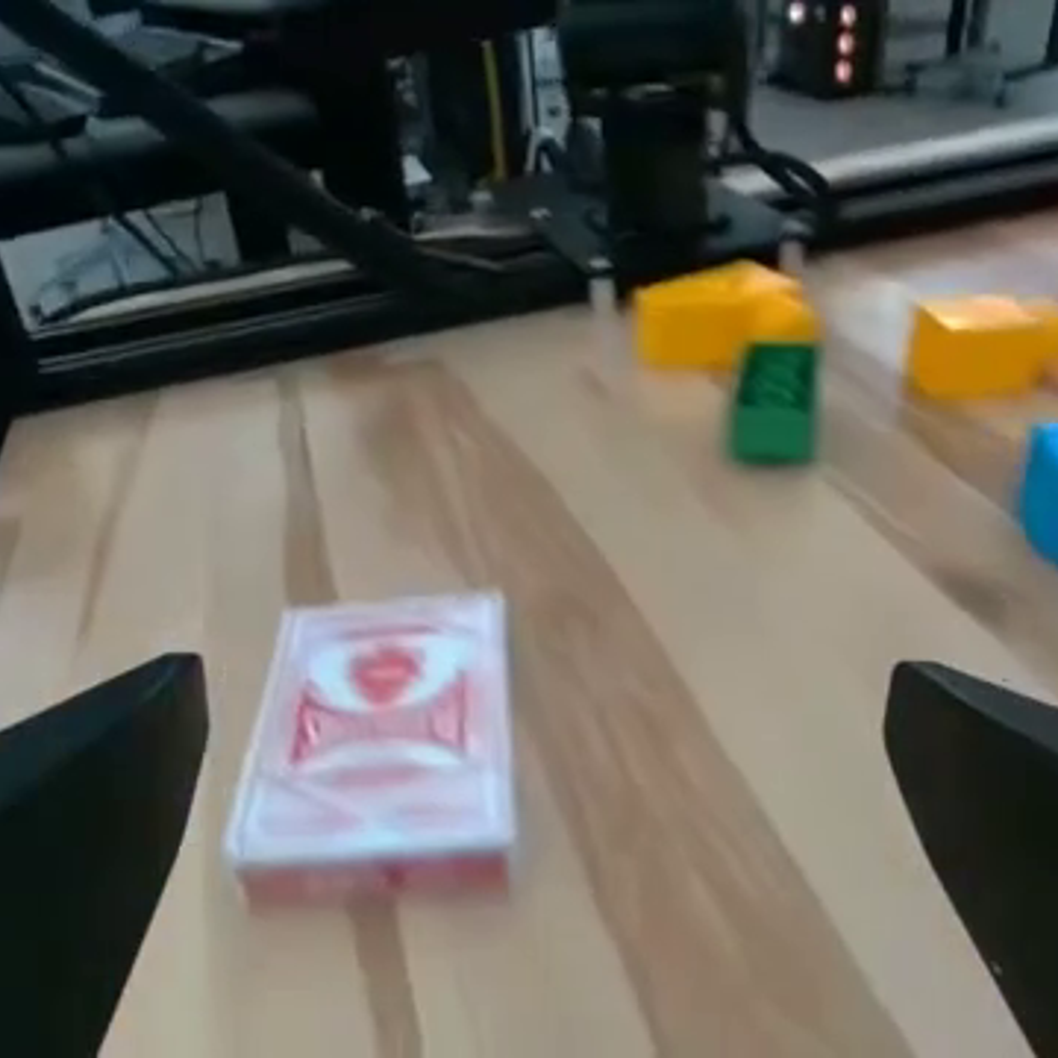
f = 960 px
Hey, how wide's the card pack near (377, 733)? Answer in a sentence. In reality, the card pack near (377, 733) is 6.7 centimetres wide.
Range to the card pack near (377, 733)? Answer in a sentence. The card pack near (377, 733) is at a depth of 24.4 centimetres.
